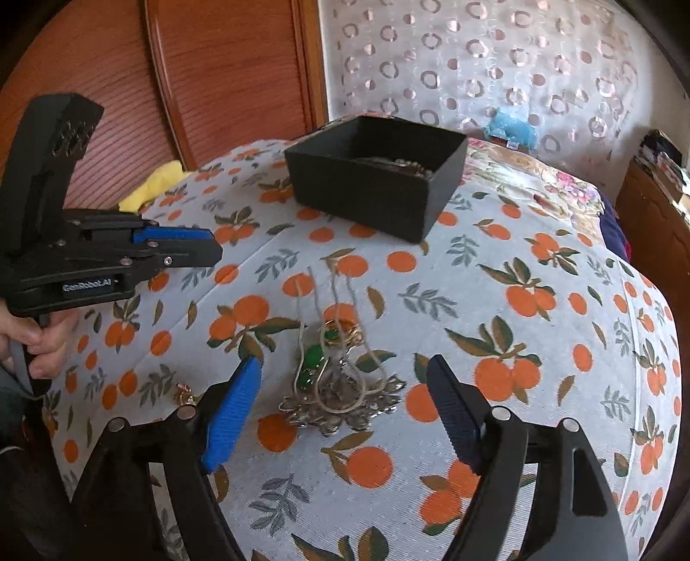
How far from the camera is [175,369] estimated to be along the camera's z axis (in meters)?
0.14

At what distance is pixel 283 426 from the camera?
0.12 meters

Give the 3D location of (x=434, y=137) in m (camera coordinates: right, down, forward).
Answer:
(0.092, -0.156, 0.226)

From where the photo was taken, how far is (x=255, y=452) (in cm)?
11.2

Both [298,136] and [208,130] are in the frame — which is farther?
[298,136]

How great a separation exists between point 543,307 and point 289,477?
190 mm

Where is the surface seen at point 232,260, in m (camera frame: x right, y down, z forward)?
(-0.091, -0.025, 0.202)

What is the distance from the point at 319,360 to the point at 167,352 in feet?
0.36

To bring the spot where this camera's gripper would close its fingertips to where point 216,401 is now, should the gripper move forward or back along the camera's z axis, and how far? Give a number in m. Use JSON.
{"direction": "back", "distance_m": 0.053}

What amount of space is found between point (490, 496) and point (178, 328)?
198mm

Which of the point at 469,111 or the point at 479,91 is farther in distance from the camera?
the point at 469,111

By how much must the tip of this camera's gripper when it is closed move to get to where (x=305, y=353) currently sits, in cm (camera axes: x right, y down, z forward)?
(-2.3, -0.1, 1.7)

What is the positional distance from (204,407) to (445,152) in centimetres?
27.8

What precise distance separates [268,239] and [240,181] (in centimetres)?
14.0

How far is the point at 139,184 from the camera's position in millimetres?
626

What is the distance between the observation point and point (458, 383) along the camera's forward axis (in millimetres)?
85

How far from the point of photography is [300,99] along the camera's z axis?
1.04 m

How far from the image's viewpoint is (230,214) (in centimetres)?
24.5

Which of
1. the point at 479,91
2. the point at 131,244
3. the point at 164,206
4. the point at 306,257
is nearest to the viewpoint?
the point at 131,244

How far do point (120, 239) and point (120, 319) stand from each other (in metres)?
0.08

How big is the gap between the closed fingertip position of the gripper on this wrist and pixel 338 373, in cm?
1.2

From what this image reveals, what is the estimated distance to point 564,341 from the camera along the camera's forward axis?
0.426 ft

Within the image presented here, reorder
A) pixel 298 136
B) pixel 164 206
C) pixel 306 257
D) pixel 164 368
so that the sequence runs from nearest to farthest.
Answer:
pixel 164 368 < pixel 306 257 < pixel 164 206 < pixel 298 136

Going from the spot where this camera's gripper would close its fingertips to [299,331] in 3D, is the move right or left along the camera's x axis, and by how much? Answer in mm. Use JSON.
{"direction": "left", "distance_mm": 27}

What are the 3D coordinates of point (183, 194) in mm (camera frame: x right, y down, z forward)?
(-219, -132, 298)

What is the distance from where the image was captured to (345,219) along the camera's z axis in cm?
22.0

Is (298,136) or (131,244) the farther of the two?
(298,136)
